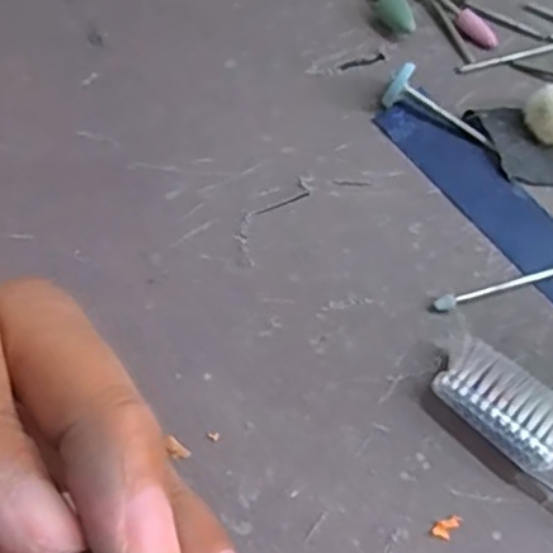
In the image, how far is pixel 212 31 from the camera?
0.834 feet

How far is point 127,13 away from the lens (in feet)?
0.829

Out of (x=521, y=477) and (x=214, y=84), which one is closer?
(x=521, y=477)

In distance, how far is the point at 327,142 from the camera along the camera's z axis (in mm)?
239

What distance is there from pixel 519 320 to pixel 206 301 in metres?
0.091

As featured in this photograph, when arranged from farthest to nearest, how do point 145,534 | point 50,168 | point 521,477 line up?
point 50,168 → point 521,477 → point 145,534

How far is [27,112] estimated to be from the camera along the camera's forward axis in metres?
0.233

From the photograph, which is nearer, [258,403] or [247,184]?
[258,403]

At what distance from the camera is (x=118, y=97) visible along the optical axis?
0.782ft

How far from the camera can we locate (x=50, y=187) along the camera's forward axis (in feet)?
0.732

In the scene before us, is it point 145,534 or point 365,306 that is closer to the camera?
point 145,534

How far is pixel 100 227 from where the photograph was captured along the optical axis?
0.716 feet

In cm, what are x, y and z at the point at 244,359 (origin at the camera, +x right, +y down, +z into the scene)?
(-0.9, 2.3, 20.7)

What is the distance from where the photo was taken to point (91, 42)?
24.6 cm

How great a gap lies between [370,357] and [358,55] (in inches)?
4.19

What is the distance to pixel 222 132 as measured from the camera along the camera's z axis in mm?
237

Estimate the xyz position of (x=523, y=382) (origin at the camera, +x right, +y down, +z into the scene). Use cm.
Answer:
(6.4, 2.8, 19.8)

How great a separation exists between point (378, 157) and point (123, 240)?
84mm

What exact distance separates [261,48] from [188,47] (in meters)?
0.024

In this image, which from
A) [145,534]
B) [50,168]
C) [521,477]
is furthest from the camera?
[50,168]

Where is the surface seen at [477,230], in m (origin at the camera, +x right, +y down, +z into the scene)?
(0.061, -0.014, 0.231)

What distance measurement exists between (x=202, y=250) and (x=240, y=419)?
2.03 inches
